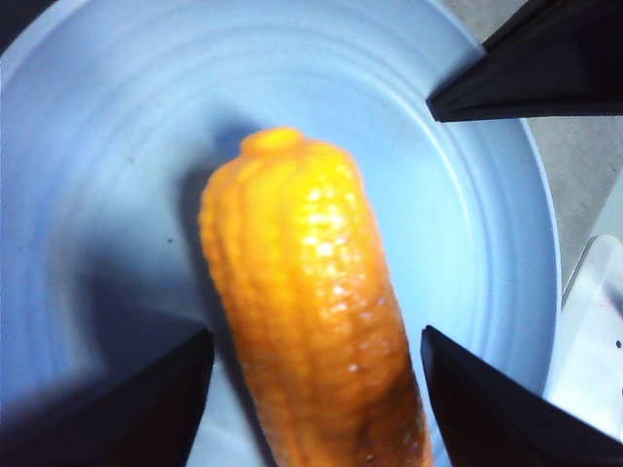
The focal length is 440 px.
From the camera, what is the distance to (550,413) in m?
0.08

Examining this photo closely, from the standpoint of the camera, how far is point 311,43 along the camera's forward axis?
0.495 feet

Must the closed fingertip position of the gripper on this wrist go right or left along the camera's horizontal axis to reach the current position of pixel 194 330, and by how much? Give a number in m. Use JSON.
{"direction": "left", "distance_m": 0.040}

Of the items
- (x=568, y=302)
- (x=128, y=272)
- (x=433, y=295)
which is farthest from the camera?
(x=568, y=302)

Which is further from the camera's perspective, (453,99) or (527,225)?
(527,225)

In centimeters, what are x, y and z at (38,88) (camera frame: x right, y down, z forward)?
(-6.2, -3.3, 9.9)

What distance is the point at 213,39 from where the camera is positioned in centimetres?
13.1

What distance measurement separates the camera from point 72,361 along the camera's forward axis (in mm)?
118

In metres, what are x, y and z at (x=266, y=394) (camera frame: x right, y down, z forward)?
(-0.013, 0.041, 0.113)

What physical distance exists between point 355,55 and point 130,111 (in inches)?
3.21

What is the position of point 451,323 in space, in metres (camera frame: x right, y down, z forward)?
(0.057, 0.039, 0.192)

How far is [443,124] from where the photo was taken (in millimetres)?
187

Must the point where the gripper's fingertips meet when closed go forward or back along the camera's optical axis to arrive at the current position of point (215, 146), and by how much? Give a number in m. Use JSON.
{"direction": "forward", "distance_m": 0.019}

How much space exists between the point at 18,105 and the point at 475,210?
0.558 feet

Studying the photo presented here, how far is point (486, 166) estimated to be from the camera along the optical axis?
0.19m

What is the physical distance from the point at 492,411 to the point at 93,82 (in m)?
0.12

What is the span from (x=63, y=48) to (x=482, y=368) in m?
0.12

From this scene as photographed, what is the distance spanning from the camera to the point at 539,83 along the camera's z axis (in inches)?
6.13

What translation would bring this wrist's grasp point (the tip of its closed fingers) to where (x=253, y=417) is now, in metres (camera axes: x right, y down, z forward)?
(-0.022, 0.029, 0.019)

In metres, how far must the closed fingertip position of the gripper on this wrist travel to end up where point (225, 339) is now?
0.04

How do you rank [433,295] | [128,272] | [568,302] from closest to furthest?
[128,272] < [433,295] < [568,302]

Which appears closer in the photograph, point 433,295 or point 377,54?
point 377,54

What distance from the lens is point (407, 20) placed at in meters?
0.16

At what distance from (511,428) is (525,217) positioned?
14.1 centimetres

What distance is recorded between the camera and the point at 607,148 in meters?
0.40

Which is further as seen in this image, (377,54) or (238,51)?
(377,54)

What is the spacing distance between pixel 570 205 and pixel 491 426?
1.107ft
